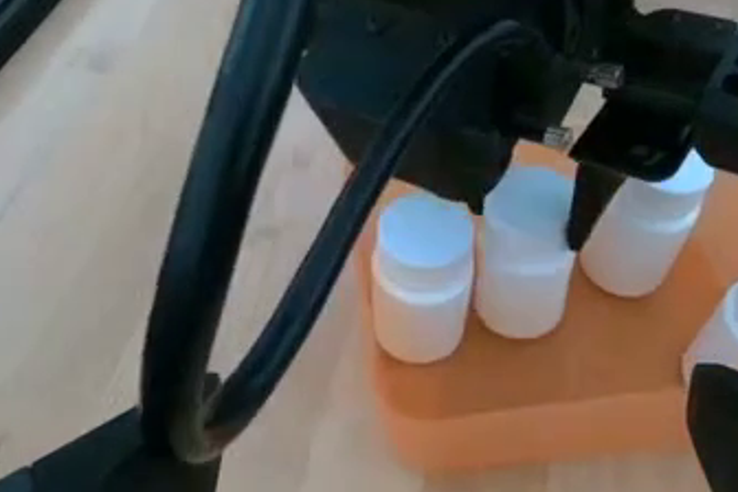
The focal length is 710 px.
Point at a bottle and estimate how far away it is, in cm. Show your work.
Position in the image: (420, 260)
Edges: (372, 278), (473, 278)
Apparent size = 473 - 372 = 101 px
Physical size: about 3.8 cm
Depth = focal length * physical size / apparent size = 710 * 3.8 / 101 = 26.7 cm
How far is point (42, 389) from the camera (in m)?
0.302
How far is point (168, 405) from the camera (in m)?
0.075
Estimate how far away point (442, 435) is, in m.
0.285
